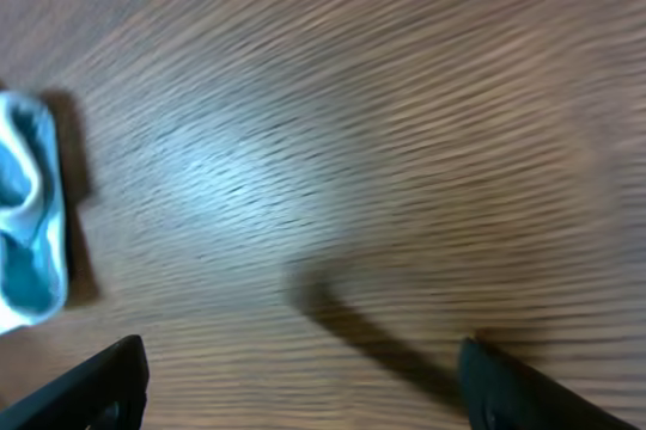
Right now, the garment at pixel 0,276 is 137 millimeters from the gripper tips.
